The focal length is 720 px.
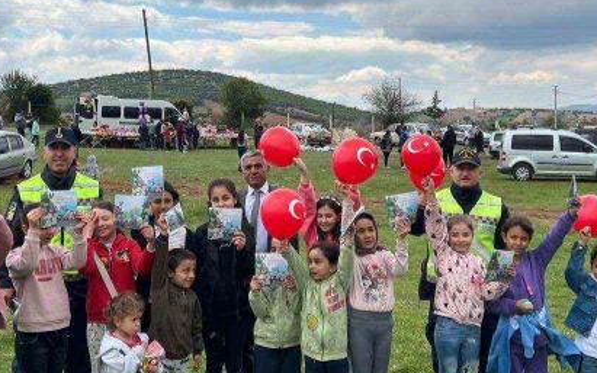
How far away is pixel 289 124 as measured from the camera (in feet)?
192

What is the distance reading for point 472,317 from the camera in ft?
17.2

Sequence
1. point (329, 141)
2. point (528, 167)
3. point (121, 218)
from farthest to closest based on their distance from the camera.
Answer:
point (329, 141) > point (528, 167) > point (121, 218)

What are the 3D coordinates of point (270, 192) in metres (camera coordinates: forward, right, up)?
(5.35, -0.21, -0.04)

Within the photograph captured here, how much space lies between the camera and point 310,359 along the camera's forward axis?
5.13m

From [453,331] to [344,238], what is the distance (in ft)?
3.59

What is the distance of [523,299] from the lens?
5.35m

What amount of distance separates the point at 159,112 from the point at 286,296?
35.2m

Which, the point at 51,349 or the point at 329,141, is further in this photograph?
the point at 329,141

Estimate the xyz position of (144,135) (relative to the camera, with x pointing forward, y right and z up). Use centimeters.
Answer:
(3706, -799, 264)

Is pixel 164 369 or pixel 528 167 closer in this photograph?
pixel 164 369

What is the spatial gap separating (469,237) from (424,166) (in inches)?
24.1

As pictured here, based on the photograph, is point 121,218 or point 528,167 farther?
point 528,167

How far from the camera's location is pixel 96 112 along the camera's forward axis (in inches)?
1471

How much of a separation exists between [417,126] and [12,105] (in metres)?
43.7

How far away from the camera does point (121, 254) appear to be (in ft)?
16.9

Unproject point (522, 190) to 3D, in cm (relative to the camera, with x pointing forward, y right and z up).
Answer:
(2254, 696, -13)

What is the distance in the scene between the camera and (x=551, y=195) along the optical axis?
21.5m

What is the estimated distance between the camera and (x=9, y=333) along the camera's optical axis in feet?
26.6

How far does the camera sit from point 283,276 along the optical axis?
5024 millimetres

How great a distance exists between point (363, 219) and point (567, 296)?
698 centimetres

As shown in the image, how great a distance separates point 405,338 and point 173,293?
4.13 m

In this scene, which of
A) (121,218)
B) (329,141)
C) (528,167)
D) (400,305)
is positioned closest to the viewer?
(121,218)
